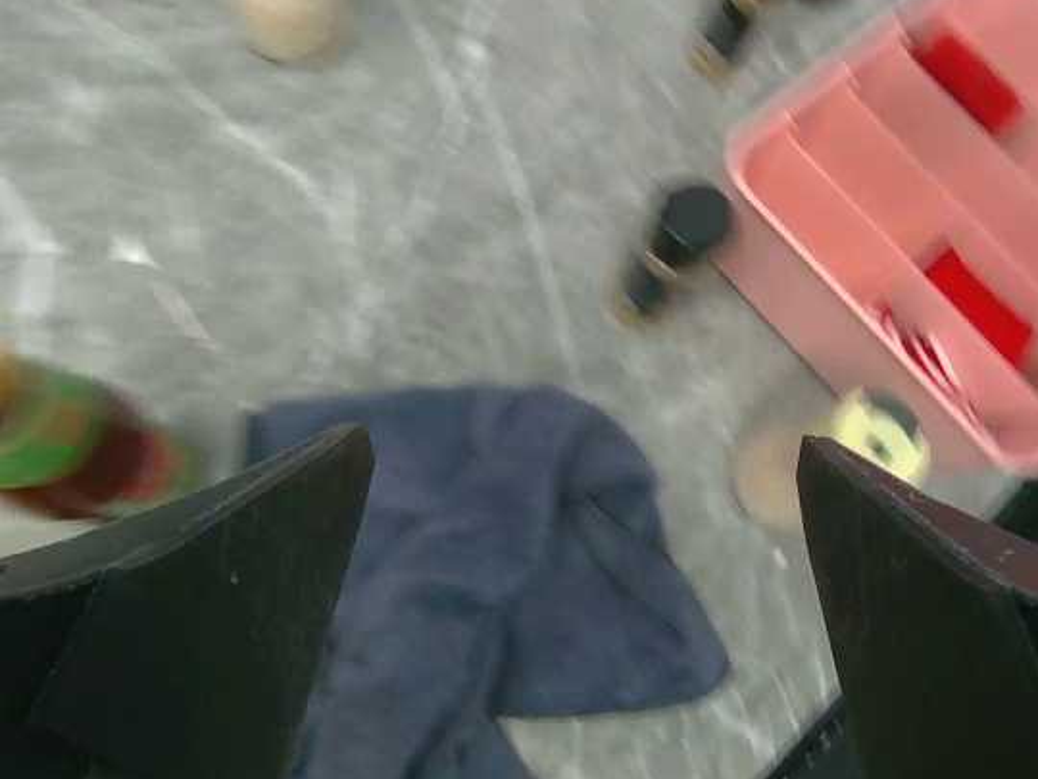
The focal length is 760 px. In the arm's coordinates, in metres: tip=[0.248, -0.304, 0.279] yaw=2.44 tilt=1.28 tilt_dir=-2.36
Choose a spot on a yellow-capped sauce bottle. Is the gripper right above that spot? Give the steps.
Yellow-capped sauce bottle: at (83, 458)
Spot straight below the gripper: (470, 572)
Gap right in the picture: about -0.137 m
Gap up in the picture: about 0.020 m
Picture right, in the arm's axes = (cos(yaw), sin(yaw)) = (cos(2.44), sin(2.44)) = (-0.764, 0.645)
Picture up, in the arm's axes = (-sin(yaw), cos(yaw)) = (-0.645, -0.764)
Move = gap right * picture right + gap up * picture up = -0.137 * (-0.764, 0.645) + 0.020 * (-0.645, -0.764) = (0.092, -0.104) m
Goal = tip + move = (0.248, -0.304) + (0.092, -0.104) = (0.340, -0.408) m
Length of the move = sqrt(0.092^2 + (-0.104)^2) = 0.139 m
Lined up (within 0.02 m)? 0.139 >= 0.02, so no
